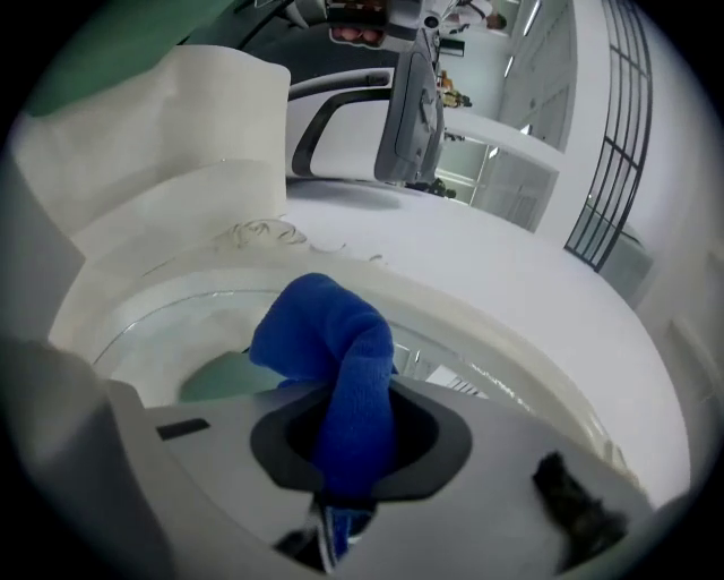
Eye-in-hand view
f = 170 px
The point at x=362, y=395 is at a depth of 7.5 cm.
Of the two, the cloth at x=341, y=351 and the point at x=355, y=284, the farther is the point at x=355, y=284.
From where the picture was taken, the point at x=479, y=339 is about 14.8 cm away.
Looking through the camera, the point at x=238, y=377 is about 40.7 cm away.
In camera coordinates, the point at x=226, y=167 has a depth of 23.2 cm.
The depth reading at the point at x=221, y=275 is 17.7 cm.
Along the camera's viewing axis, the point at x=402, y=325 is 18.8 cm out.
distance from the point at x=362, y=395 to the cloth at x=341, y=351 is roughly 3.2 cm
